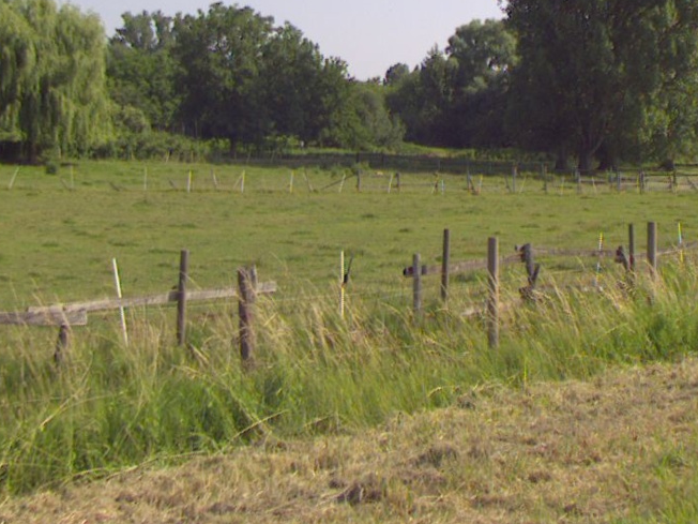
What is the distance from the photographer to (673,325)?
37.8 ft

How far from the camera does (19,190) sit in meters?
53.6

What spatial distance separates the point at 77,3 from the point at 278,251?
52081 mm

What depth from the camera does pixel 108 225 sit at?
38.5 metres

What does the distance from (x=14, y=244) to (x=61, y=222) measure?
310 inches

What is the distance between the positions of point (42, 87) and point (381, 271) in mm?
55337

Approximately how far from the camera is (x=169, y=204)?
162 ft

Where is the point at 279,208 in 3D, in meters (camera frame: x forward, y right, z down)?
(48.65, -3.17, -2.41)

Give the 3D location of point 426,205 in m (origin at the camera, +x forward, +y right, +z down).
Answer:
(55.32, 3.98, -2.90)

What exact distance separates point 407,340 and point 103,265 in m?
13.9

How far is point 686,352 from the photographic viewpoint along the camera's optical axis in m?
11.6

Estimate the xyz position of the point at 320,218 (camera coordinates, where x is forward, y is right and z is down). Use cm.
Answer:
(4466, -122, -182)

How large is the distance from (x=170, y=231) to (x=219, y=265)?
10.3m

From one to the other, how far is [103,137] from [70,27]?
802cm

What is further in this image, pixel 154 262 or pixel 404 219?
pixel 404 219

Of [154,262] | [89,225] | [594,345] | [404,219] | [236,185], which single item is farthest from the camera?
[236,185]

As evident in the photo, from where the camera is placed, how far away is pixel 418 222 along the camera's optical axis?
43226 millimetres

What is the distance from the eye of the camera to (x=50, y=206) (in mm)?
45321

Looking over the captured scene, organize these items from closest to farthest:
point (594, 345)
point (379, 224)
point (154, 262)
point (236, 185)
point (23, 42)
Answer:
point (594, 345)
point (154, 262)
point (379, 224)
point (236, 185)
point (23, 42)

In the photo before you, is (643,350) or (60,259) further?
(60,259)

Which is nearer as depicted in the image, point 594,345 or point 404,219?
point 594,345

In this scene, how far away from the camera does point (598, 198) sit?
214ft

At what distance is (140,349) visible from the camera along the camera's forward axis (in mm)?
13941
